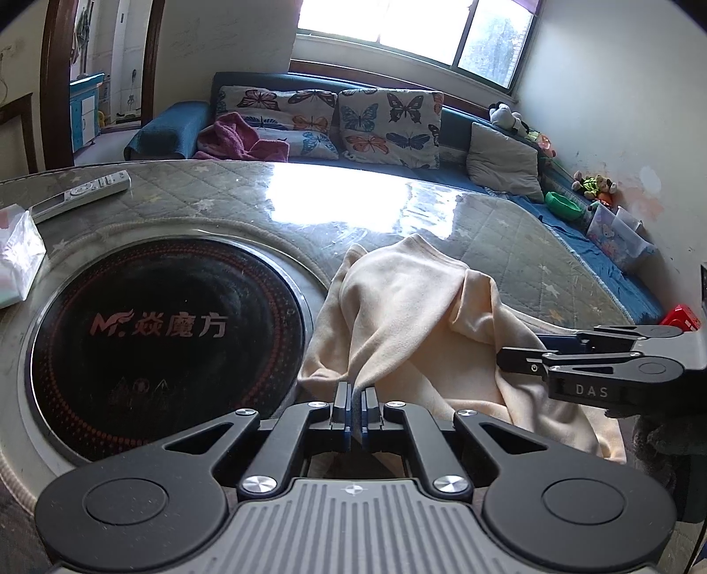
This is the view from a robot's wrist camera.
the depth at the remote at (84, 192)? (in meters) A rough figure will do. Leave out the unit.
0.27
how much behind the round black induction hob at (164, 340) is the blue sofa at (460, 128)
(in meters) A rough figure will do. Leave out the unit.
1.54
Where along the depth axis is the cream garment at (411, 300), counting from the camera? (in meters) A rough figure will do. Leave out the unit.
0.23
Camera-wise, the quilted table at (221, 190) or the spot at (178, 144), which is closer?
quilted table at (221, 190)
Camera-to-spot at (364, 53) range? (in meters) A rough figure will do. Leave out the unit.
1.87
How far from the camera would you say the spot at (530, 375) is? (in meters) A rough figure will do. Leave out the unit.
0.21
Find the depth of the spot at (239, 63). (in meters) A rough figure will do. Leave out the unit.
1.30
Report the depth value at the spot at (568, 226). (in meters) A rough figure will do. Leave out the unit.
1.63
